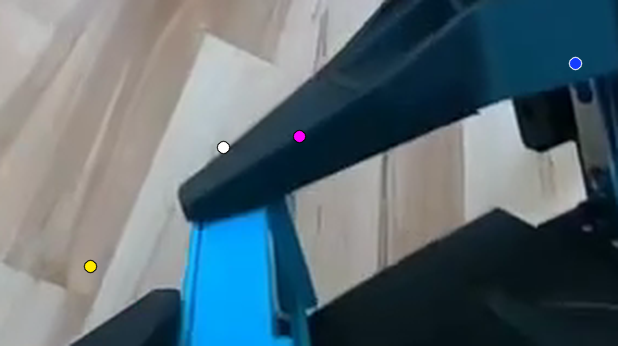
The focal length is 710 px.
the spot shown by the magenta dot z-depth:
5 inches
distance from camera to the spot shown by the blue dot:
4 inches
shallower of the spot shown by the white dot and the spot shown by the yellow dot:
the spot shown by the yellow dot
